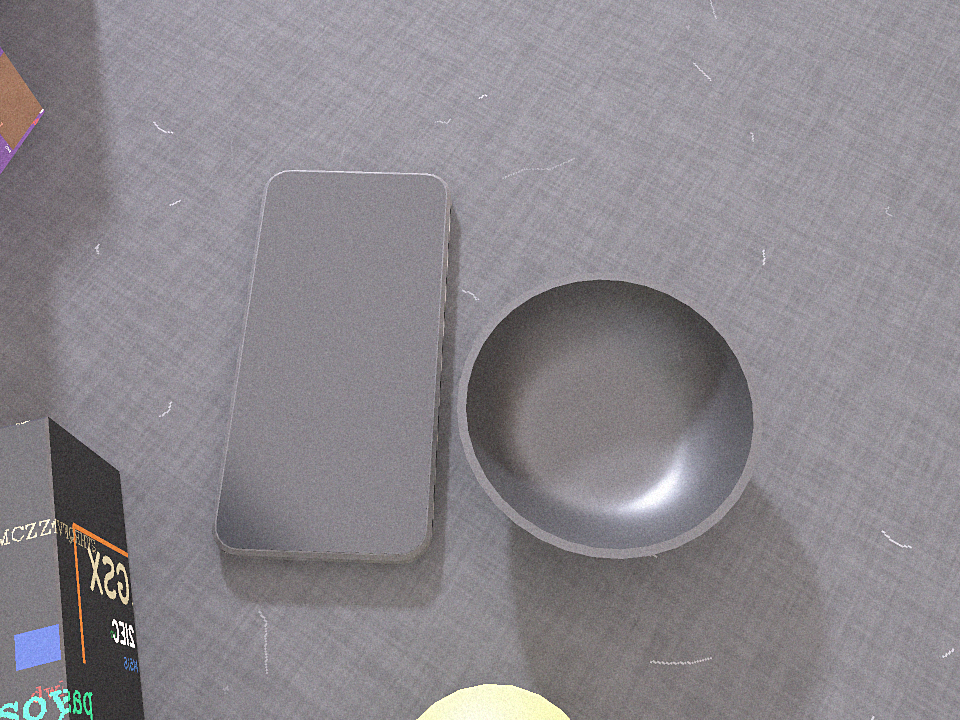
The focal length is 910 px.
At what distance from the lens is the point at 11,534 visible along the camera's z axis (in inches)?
10.16

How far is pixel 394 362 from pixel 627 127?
14.6 cm

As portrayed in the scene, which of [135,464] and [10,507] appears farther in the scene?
[135,464]

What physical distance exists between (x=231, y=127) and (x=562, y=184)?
143 mm

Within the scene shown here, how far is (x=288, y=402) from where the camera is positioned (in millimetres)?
328

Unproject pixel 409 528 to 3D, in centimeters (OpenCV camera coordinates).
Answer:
(-2.4, 5.7, 31.0)

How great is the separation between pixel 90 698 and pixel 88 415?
0.377ft

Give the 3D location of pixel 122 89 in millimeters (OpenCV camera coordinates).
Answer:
(-155, -118, 395)

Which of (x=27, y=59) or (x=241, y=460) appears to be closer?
(x=241, y=460)

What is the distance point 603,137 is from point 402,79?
9.1 cm

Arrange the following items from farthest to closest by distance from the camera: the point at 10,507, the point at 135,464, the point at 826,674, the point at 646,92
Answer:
the point at 646,92 > the point at 135,464 > the point at 826,674 > the point at 10,507

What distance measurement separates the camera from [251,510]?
0.313m

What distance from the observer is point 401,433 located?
32.3 cm

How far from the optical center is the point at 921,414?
1.095 feet

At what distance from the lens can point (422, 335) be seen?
339 mm

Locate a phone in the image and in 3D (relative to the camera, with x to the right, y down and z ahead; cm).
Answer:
(338,371), at (-5.2, 0.4, 33.3)

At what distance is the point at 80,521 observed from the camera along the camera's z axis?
27.9cm

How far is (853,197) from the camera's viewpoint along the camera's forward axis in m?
0.371
